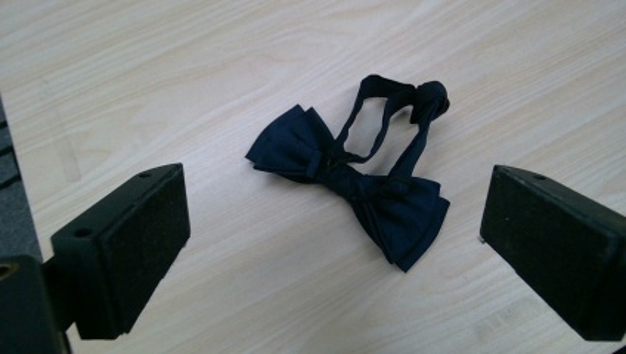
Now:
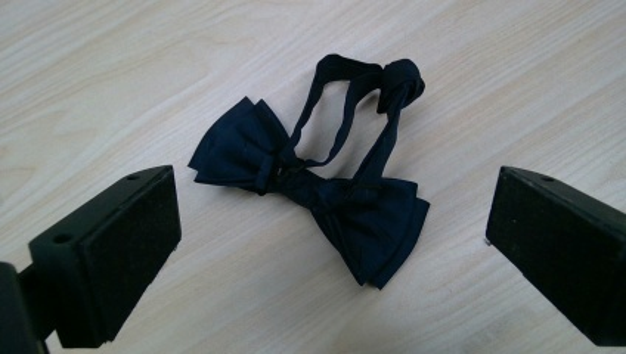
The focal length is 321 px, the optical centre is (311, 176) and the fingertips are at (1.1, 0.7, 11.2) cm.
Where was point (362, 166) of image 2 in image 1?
[395, 165]
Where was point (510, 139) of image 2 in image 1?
[518, 154]
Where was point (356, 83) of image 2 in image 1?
[393, 98]
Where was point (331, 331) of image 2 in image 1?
[360, 307]
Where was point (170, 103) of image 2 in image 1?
[232, 106]
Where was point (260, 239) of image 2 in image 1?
[303, 223]
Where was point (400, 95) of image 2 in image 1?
[431, 108]
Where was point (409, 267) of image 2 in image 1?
[431, 255]
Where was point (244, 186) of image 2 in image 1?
[295, 175]
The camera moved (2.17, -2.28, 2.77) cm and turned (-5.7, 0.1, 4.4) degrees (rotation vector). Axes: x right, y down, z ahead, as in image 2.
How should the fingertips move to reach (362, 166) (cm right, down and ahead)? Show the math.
Match in image 1: (395, 165)
Lens distortion: small
Without the rotation = (395, 165) rotated by (5.7, -0.1, -4.4) degrees = (393, 126)
Parallax in y = 126 - 166 = -40 px
Pixels from centre = 126 - 176 = -50 px
Depth = (focal length * move down - pixels from centre * move ahead) / parallax = (321 * (-2.28) - (-50) * 2.77) / (-40) = (-731.88 - (-138.5)) / (-40) = -593.38 / (-40) = 14.8 cm
Right of the camera = (x - centre x) * depth / focal length = (362 - 311) * 14.8 / 321 = 2.4 cm
Down from the camera = (y - centre y) * depth / focal length = (166 - 176) * 14.8 / 321 = -0.5 cm
Offset = (right, down, depth) - fingertips = (2.4, -0.5, 14.8) - (1.1, 0.7, 11.2) = (1.3, -1.2, 3.6) cm
If I closed now, would that point be between the fingertips? no
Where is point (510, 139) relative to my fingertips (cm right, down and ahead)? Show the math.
Match in image 1: (518, 154)
Lens distortion: small
Without the rotation = (518, 154) rotated by (5.7, -0.1, -4.4) degrees = (517, 106)
Parallax in y = 106 - 139 = -33 px
Pixels from centre = 106 - 176 = -70 px
Depth = (focal length * move down - pixels from centre * move ahead) / parallax = (321 * (-2.28) - (-70) * 2.77) / (-33) = (-731.88 - (-193.9)) / (-33) = -537.98 / (-33) = 16.3 cm
Right of the camera = (x - centre x) * depth / focal length = (510 - 311) * 16.3 / 321 = 10.1 cm
Down from the camera = (y - centre y) * depth / focal length = (139 - 176) * 16.3 / 321 = -1.9 cm
Offset = (right, down, depth) - fingertips = (10.1, -1.9, 16.3) - (1.1, 0.7, 11.2) = (9.0, -2.6, 5.1) cm
If I closed now, would that point be between the fingertips? no
